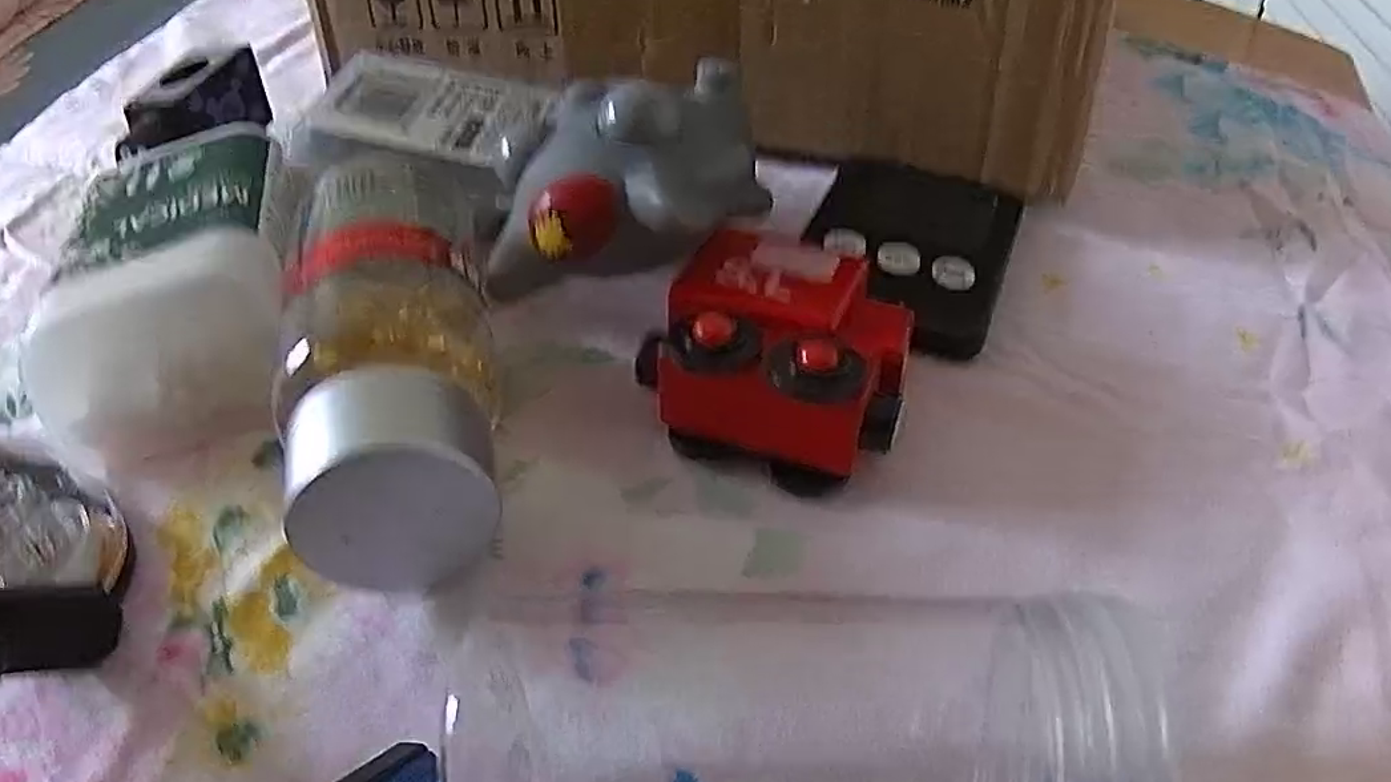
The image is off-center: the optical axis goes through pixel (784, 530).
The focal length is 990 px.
<question>What is the camera-relative position of the red toy truck, in m, with the axes x forward, y right, z up?</question>
<answer>0.186, 0.002, 0.033</answer>
<question>In the camera's frame, with x forward, y right, z up, what is the (x, y, z) position of the grey toy in m?</question>
<answer>0.186, -0.026, 0.071</answer>
